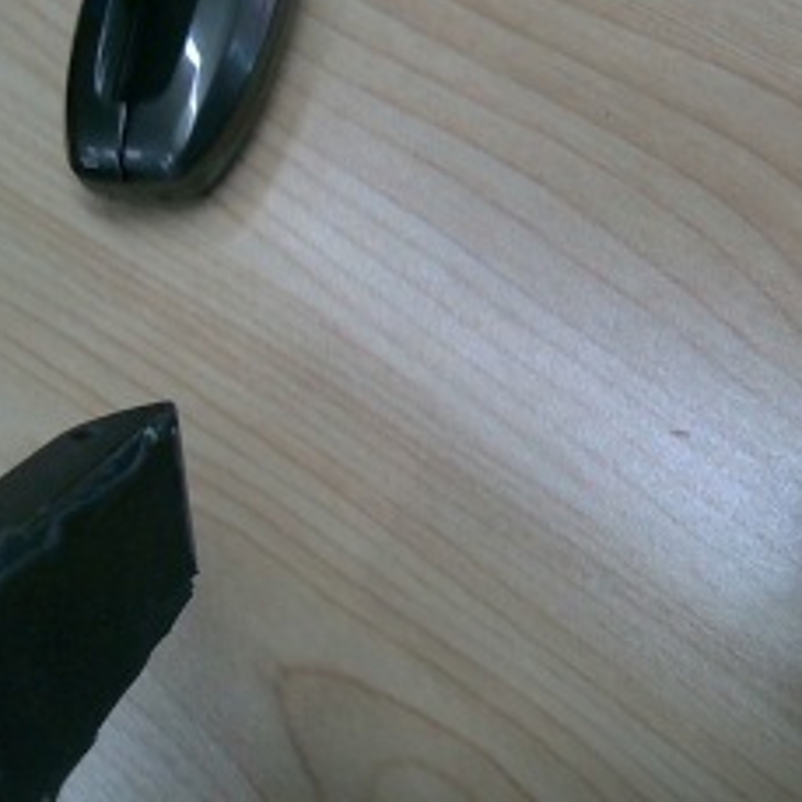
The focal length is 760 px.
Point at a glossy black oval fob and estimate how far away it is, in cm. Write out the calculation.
Pixel: (180, 29)
Edge pixels: (68, 80), (267, 80)
Size in pixels = 267 - 68 = 199 px
True size ~ 3.6 cm
Distance = focal length * true size / size in pixels = 760 * 3.6 / 199 = 13.7 cm
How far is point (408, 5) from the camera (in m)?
0.161
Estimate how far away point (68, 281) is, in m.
0.145
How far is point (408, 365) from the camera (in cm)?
13.2
